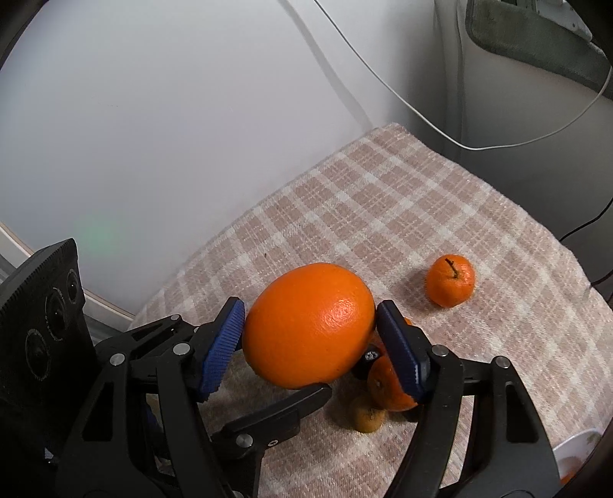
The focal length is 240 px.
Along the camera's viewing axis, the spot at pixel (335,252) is 201 millimeters out.
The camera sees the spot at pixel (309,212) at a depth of 235 millimeters.
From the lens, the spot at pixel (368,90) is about 236 millimeters away.
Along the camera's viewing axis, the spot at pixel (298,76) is 191 millimeters out.
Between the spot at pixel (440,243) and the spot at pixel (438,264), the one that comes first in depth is the spot at pixel (438,264).
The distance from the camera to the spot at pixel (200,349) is 72 millimeters.
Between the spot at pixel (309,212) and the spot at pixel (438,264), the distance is 136 millimeters.
